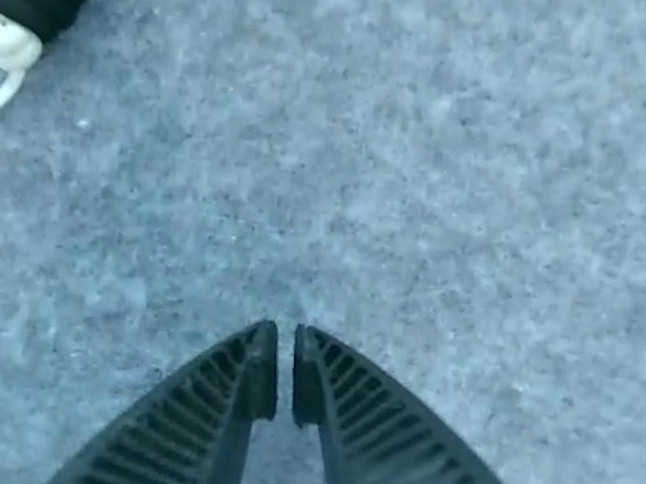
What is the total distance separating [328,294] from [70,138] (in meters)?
0.073

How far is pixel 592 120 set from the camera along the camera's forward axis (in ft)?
0.440

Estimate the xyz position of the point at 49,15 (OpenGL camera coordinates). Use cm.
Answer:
(-6.2, 5.2, -13.8)

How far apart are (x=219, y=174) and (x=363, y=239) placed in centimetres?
3.8

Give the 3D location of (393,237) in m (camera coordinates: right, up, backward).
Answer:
(0.016, 0.001, -0.141)

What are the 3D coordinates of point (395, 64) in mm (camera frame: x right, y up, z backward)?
(17, 42, -142)

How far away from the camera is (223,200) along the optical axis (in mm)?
144

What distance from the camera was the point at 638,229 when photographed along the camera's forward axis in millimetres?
132

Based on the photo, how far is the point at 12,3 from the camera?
5.32 inches

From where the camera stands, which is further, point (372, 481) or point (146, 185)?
point (146, 185)

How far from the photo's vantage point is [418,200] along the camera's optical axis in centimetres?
14.1

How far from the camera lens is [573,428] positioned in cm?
13.6

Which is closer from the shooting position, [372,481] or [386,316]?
[372,481]

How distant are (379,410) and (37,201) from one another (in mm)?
96

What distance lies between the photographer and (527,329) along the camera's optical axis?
138 millimetres

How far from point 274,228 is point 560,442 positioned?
0.080 metres

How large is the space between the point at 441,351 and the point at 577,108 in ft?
0.204

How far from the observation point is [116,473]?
9.5cm

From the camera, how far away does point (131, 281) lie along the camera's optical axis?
144mm

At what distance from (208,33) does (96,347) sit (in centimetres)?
7.9
